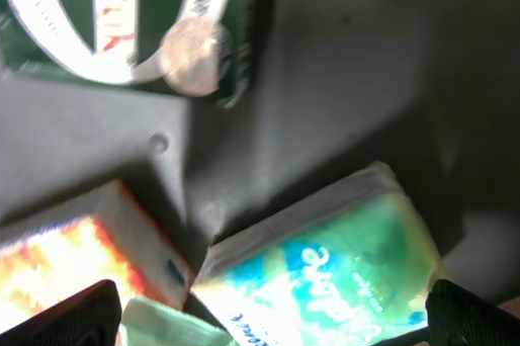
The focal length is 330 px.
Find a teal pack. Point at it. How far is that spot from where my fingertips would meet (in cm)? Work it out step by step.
Where the fingertips would meet: pixel (267, 299), depth: about 9.5 cm
Teal pack: pixel (325, 293), depth: about 9.7 cm
Forward = object depth - fingertip depth = 9.7 - 9.5 = 0.2 cm
Right of the fingertips: about 1.7 cm
Down from the fingertips: about -0.1 cm
Total distance = sqrt(forward^2 + right^2 + down^2) = sqrt(0.2^2 + 1.7^2 + (-0.1)^2) = 1.7 cm
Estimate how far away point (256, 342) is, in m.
0.109
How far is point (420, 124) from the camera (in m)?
0.106
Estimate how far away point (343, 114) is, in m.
0.107
